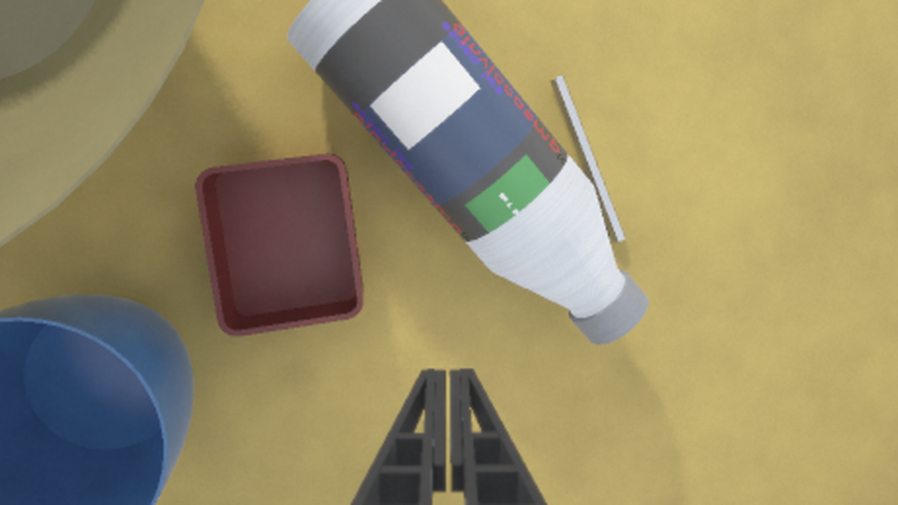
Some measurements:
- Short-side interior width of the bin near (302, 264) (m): 0.051
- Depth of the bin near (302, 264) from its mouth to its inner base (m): 0.021
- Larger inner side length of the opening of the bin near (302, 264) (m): 0.060
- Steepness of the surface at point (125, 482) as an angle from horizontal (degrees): 78
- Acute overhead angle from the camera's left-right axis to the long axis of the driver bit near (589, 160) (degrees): 67
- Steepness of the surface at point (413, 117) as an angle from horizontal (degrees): 28
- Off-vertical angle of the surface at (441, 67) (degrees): 77
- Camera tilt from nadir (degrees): 13
